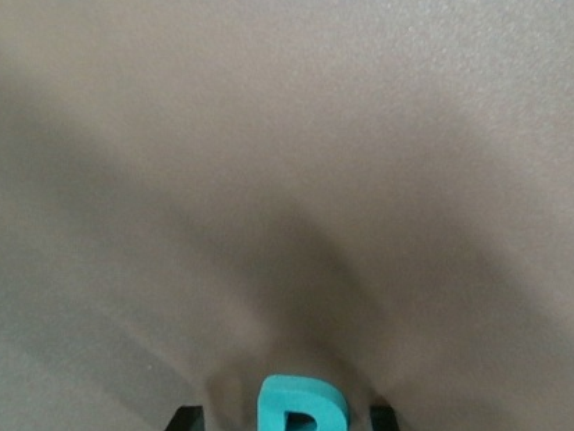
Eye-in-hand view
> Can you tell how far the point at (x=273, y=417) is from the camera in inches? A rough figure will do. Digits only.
6
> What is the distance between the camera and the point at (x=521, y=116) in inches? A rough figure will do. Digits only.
5
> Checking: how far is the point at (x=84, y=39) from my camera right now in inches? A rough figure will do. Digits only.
5
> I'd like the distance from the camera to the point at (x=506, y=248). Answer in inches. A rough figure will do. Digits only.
5
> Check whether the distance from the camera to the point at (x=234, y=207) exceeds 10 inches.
no
